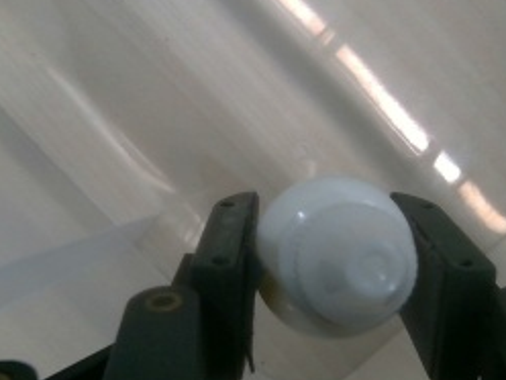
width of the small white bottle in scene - 3 centimeters
